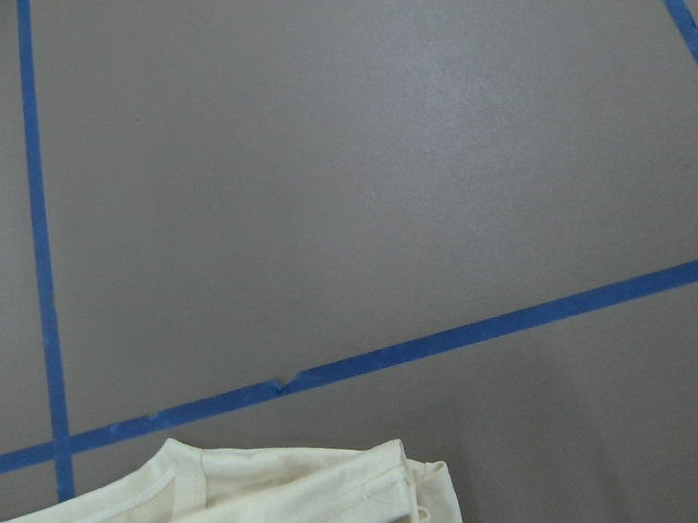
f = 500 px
**Checking: how far is the spot at pixel [374, 414] from my camera right now? Answer in a sentence.**
In this image, the depth of the spot at pixel [374, 414] is roughly 0.254 metres.

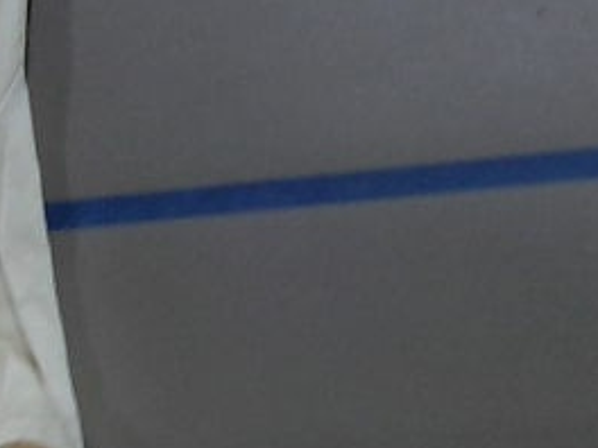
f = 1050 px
**Checking: how far is the spot at pixel [125, 290] from my camera right now? Answer in a sentence.**
In this image, the depth of the spot at pixel [125, 290] is roughly 0.320 metres.

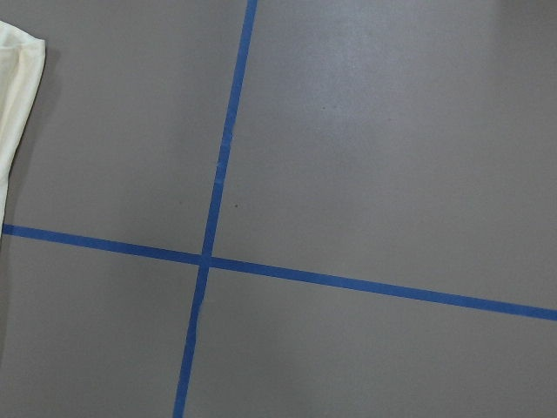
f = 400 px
**Checking: how far is the spot at pixel [16, 126] from my camera right now? Answer in a sentence.**
In this image, the depth of the spot at pixel [16, 126] is roughly 0.396 metres.

